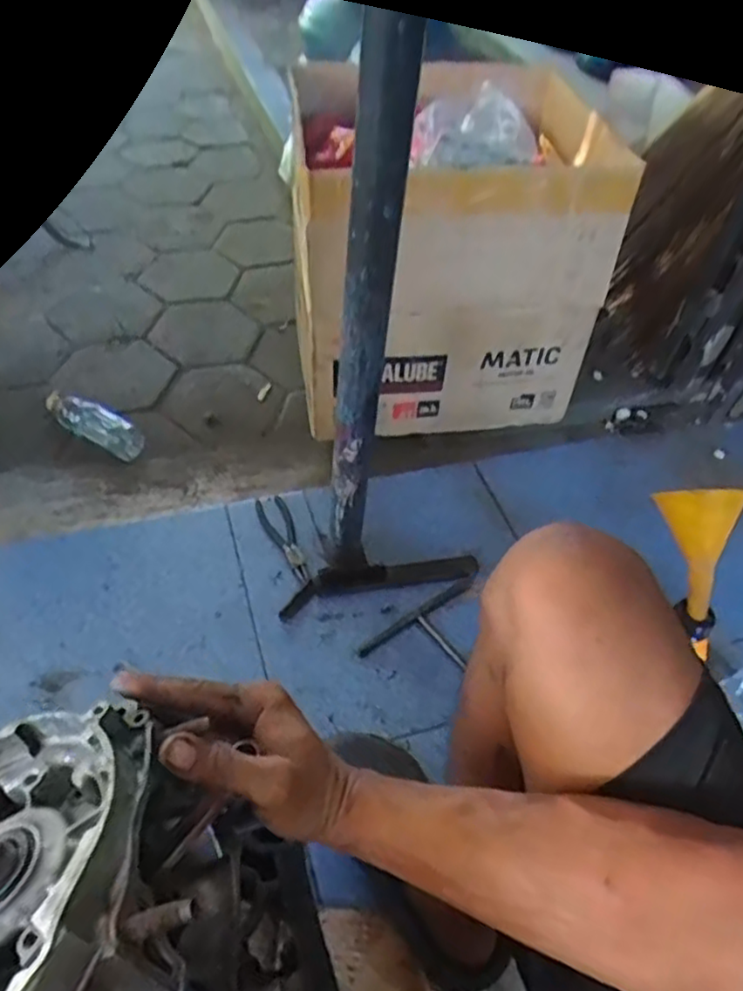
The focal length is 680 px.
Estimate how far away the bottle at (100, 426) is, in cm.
109.0
